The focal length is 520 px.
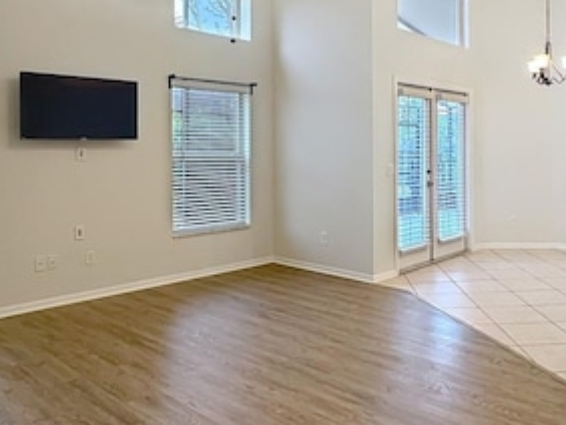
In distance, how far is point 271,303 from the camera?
4881 millimetres

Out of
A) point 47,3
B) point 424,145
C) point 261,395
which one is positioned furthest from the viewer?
point 424,145

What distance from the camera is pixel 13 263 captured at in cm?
496

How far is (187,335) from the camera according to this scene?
4196mm

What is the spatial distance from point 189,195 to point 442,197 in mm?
2980

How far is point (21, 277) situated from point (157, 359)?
6.20 ft

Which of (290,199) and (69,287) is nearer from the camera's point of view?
(69,287)

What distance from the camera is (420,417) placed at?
2717mm

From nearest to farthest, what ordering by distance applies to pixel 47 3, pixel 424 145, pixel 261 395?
pixel 261 395, pixel 47 3, pixel 424 145

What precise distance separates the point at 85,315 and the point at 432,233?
145 inches

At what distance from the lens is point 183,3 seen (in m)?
5.65

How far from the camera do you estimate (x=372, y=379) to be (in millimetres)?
3212

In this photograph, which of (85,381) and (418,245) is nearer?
(85,381)

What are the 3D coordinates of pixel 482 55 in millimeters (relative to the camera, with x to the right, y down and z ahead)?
(2795, -2189, 6621)

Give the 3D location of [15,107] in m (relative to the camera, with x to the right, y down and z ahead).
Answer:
(-2.19, -0.94, 4.82)

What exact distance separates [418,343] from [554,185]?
4084 millimetres

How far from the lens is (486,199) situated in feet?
22.3

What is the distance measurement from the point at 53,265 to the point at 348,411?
3.33 metres

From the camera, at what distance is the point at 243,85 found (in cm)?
602

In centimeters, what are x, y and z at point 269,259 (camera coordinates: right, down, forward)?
(-7, 53, 652)

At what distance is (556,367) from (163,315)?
3.10 metres

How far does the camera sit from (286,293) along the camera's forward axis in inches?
203
